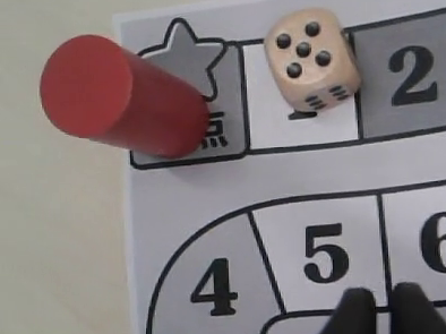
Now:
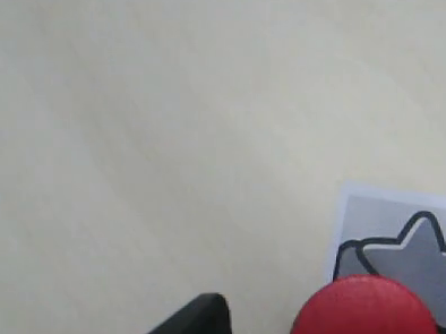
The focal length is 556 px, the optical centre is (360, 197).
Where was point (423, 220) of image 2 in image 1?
[178, 24]
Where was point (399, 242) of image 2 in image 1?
[164, 46]
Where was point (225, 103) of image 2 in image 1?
out of view
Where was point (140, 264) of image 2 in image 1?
out of view
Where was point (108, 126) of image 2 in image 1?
out of view
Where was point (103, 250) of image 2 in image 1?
out of view
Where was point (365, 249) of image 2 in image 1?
[142, 59]
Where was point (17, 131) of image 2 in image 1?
out of view
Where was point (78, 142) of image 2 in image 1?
out of view
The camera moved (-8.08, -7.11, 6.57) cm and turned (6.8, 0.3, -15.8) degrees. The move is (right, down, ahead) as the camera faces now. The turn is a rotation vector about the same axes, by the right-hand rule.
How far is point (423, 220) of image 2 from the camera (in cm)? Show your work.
Same point in image 1: (178, 24)
Lens distortion: small
Corrected for the turn = (178, 24) rotated by (-6.8, -0.3, 15.8) degrees = (224, 52)
Disparity in x = 224 - 423 = -199 px
Pixels from centre = 224 - 360 = -136 px
Depth = (focal length * move right - pixels from centre * move ahead) / disparity = (556 * (-8.08) - (-136) * 6.57) / (-199) = (-4492.48 - (-893.52)) / (-199) = -3598.96 / (-199) = 18.1 cm
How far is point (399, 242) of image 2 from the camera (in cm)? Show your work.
Same point in image 1: (164, 46)
Lens distortion: small
Corrected for the turn = (164, 46) rotated by (-6.8, -0.3, 15.8) degrees = (205, 68)
Disparity in x = 205 - 399 = -194 px
Pixels from centre = 205 - 360 = -155 px
Depth = (focal length * move right - pixels from centre * move ahead) / disparity = (556 * (-8.08) - (-155) * 6.57) / (-194) = (-4492.48 - (-1018.35)) / (-194) = -3474.13 / (-194) = 17.9 cm
